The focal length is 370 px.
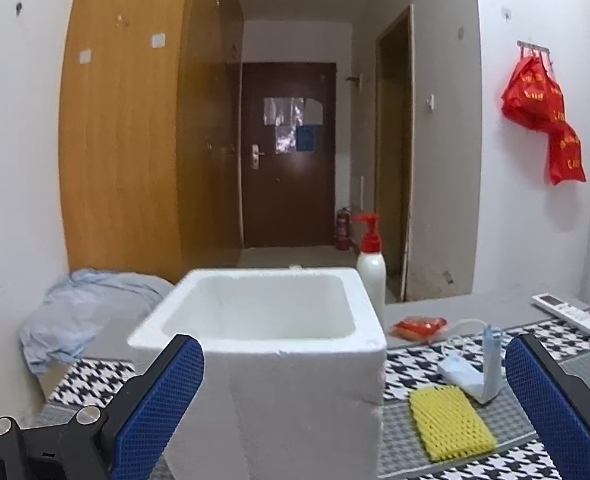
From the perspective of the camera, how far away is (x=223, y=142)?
2.74 m

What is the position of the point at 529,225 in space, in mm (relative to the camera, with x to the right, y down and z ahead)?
(1073, -64, 1442)

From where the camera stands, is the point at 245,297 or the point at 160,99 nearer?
the point at 245,297

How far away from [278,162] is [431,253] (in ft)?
7.75

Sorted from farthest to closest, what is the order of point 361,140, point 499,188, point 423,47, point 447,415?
point 361,140 → point 423,47 → point 499,188 → point 447,415

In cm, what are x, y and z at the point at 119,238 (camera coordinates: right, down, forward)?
(-77.6, 0.0, 147.7)

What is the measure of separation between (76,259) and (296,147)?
9.289 ft

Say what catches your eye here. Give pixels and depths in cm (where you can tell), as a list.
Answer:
- mesh sponge (449, 423)
- foam box (268, 387): 22.8 cm

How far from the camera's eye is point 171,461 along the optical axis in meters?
0.25

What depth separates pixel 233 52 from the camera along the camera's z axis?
2.93 meters

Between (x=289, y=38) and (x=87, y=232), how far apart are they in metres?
3.18

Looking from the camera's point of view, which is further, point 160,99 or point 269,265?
point 269,265

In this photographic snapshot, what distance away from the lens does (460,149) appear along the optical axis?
5.081 ft

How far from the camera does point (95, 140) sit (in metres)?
1.37

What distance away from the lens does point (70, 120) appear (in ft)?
4.40

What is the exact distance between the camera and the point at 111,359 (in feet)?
1.62

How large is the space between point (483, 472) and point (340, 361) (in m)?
0.20

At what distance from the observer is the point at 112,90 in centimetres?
132.9
